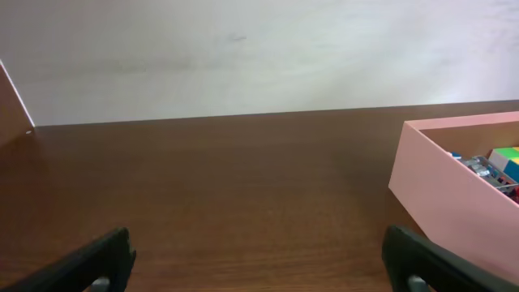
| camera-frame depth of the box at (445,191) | 10 inches |
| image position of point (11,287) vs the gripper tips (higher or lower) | lower |
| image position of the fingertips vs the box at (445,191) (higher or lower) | lower |
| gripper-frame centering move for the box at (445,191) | 7 inches right; 3 inches down |
